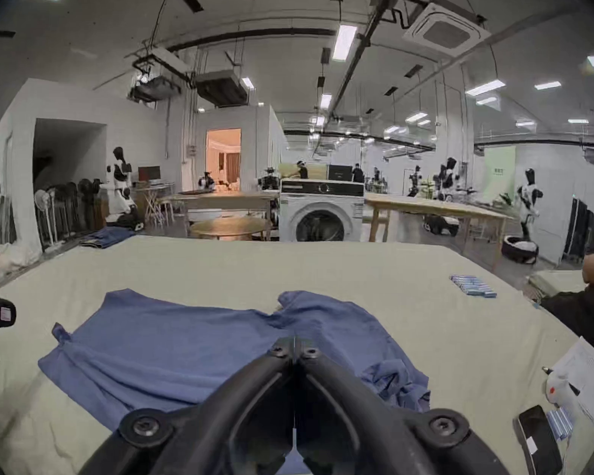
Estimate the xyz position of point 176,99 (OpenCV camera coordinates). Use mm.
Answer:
(-3408, -3967, 4705)

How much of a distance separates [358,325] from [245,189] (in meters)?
6.143

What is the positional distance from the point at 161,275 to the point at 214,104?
6.403m

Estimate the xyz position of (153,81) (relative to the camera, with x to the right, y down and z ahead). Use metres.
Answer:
(-3.428, -3.803, 3.497)

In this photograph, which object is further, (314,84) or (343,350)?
(314,84)

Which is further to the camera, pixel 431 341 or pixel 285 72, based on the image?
pixel 285 72

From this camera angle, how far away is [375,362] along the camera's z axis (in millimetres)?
296

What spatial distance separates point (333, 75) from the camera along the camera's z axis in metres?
6.635

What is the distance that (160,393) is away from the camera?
0.209 metres

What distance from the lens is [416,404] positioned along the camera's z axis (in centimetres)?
20.3

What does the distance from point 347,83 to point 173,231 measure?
564.1 cm

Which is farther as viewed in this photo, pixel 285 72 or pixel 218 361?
pixel 285 72

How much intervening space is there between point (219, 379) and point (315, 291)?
339 millimetres

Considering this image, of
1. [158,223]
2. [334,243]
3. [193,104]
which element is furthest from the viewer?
[193,104]

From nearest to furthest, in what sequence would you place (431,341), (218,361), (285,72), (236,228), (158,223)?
(218,361)
(431,341)
(236,228)
(158,223)
(285,72)

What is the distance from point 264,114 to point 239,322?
646.9 cm

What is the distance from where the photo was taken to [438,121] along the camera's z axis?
5.107 m

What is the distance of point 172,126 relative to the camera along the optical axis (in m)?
4.928

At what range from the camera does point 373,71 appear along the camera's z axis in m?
6.028

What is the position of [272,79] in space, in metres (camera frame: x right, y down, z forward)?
(-0.965, -6.353, 7.114)

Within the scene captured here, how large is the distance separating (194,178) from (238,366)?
6804mm

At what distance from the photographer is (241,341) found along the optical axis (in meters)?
0.341

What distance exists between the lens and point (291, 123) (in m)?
8.009
